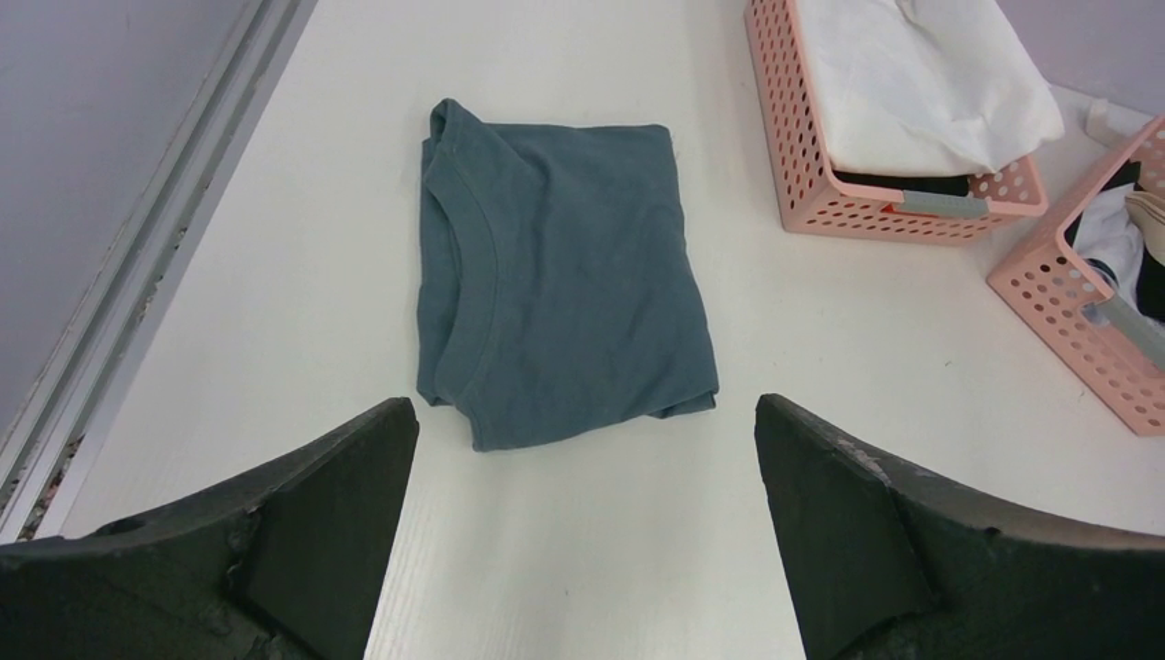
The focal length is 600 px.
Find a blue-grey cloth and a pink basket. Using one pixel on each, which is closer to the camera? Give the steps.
Blue-grey cloth: at (563, 322), depth ~ 41.6 cm
Pink basket: at (831, 206), depth ~ 47.8 cm
Depths: 41.6 < 47.8
Closer: blue-grey cloth
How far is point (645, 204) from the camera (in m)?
0.456
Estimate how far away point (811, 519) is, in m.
0.110
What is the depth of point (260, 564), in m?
0.078
